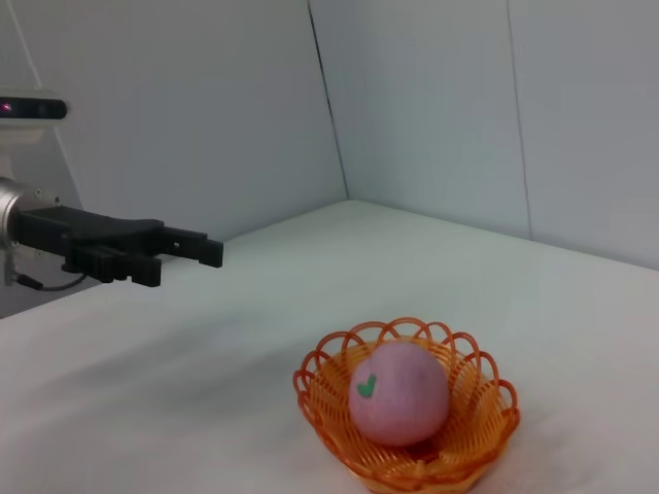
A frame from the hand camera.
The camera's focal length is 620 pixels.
Q: Find the distance between point (239,316) and the camera. (in inches)
A: 26.4 in
Q: Distance of point (342,217) from the lens? (in inches)
A: 38.2 in
Q: From this vantage point, how far off is point (175,46)? (in inches)
A: 35.1 in
Q: Point (543,15) is how far from the camera? (in inches)
A: 23.1 in
Q: How far from the camera would you say point (231,129) is? (in inches)
A: 37.7 in
Q: What's the distance from my viewpoint to point (38,58)? (in inches)
A: 32.2 in
Q: Tell me how far it is between point (175,46) and point (342,217). (in inches)
A: 13.6 in
Q: Length of the straight line joining point (239,316) and point (231,129)? (in inches)
A: 15.3 in
